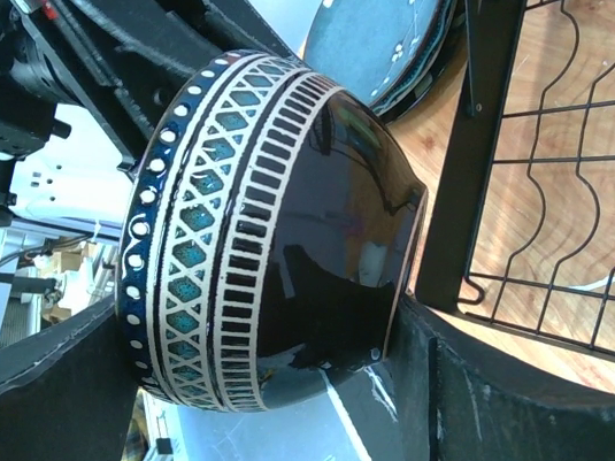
**Tell me the width of the patterned bowl seen at (275, 207) in the real world. Give it in centimetres.**
7.0

**How far off is the patterned bowl seen at (275, 207) from whoever took this picture? Give it in centimetres.**
10.8

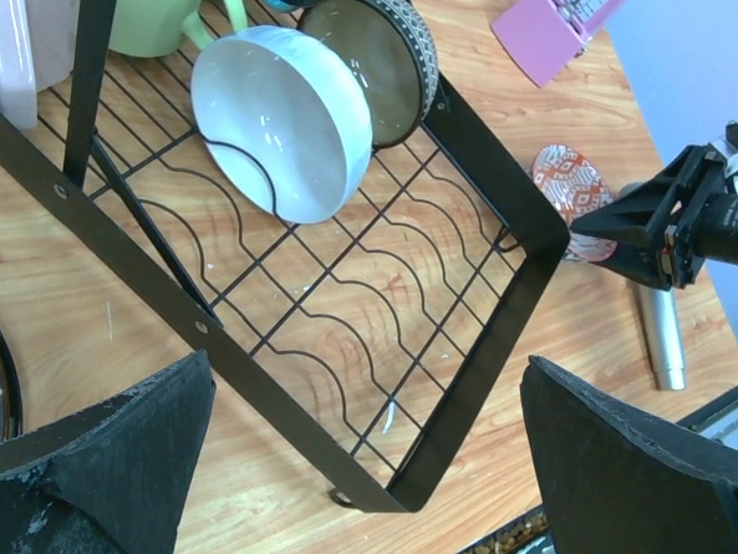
**Tell me the width of the white bowl seen at (275, 90) in the real world. Give it in centimetres.**
11.4

**How far off is the dish rack seen at (356, 314) from whoever took this picture? Give it in centimetres.**
39.9

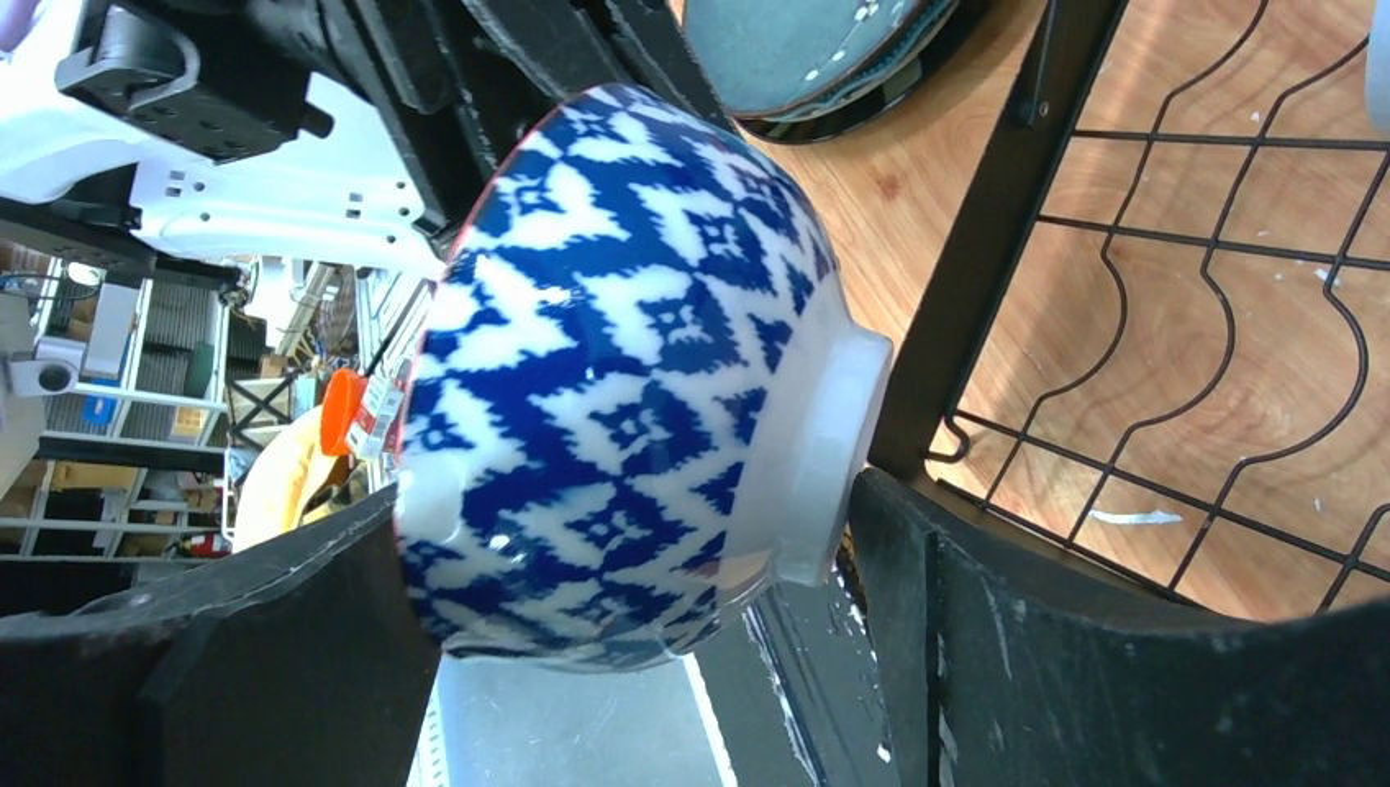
**Tell me the width of the blue-patterned bowl seen at (653, 369) in the real world. Give it in centimetres.**
7.0

**How far off is the blue-patterned bowl seen at (653, 369) from whoever took this picture? Give it in centimetres.**
9.5

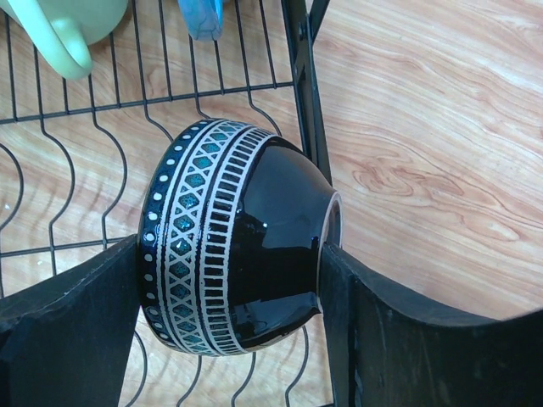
**How far off is the patterned bowl seen at (243, 208) from whoever took this picture? Give it in centimetres.**
12.5

